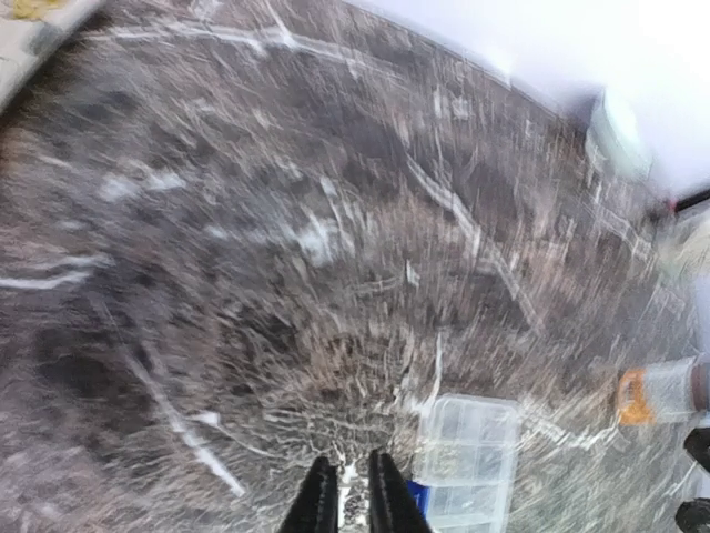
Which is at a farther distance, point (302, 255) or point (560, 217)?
point (560, 217)

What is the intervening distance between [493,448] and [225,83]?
0.973 ft

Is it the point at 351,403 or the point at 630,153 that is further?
the point at 630,153

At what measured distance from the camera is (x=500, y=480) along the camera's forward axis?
219mm

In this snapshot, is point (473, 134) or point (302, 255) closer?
point (302, 255)

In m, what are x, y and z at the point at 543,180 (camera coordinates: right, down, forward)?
(0.192, -0.085, 0.330)

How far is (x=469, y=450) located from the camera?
216 millimetres

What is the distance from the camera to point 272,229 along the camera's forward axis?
0.204 m

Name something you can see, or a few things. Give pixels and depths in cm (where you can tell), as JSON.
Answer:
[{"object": "clear organizer box", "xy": [475, 444]}, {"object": "dark marble table", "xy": [221, 244], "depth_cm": 19.0}, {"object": "orange band", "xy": [635, 398]}]

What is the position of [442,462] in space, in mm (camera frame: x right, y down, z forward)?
(59, 117, 206)

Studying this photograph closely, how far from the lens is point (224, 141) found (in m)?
0.207

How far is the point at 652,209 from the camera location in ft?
1.558

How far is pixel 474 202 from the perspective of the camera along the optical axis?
0.906ft

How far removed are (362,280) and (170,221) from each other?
11.1 cm

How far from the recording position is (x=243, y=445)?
0.546 feet

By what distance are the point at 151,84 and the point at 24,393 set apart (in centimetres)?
18.7

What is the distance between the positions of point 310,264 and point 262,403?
78 millimetres

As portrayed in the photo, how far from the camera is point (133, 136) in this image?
184mm
